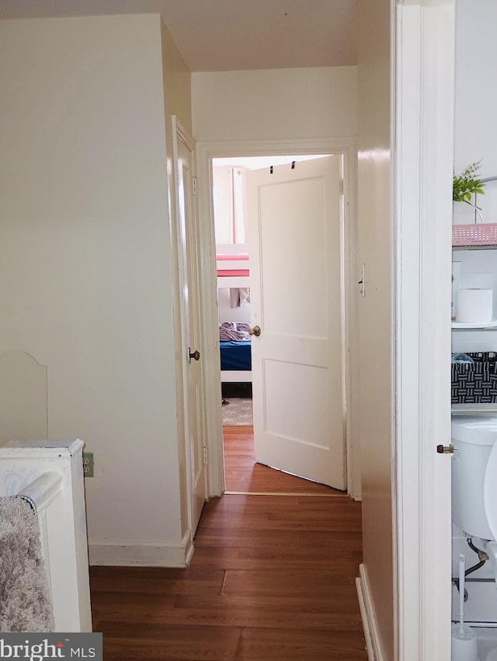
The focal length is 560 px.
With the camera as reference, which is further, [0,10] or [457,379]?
[0,10]

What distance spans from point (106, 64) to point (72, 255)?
835 millimetres

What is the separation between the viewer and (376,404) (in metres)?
1.84

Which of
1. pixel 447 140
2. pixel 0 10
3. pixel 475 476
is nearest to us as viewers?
pixel 447 140

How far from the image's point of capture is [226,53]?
110 inches

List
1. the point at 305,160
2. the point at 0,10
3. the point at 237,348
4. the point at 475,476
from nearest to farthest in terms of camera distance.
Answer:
1. the point at 475,476
2. the point at 0,10
3. the point at 305,160
4. the point at 237,348

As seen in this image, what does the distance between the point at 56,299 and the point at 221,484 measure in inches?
61.6

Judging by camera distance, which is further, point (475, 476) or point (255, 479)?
point (255, 479)

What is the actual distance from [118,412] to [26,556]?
164 centimetres

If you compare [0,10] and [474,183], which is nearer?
[474,183]

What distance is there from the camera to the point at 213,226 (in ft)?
10.8

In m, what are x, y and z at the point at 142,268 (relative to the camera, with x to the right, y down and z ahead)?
(-0.48, -0.28, 2.52)

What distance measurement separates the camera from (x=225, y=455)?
4144 millimetres

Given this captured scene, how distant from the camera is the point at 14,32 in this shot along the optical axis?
7.89ft

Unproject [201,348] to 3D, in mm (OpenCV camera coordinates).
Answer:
(-274, 106, 3278)

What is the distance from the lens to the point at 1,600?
92 centimetres

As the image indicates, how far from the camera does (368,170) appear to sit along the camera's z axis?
6.35 feet

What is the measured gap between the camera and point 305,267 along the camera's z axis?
3.48 metres

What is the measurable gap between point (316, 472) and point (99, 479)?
1.49 metres

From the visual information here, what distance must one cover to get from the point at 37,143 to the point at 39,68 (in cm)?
31

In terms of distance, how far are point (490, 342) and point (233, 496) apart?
1.98 m

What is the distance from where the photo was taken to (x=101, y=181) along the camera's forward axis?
2.48 metres

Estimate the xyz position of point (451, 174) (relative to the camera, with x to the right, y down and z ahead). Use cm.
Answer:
(49, -38, 136)
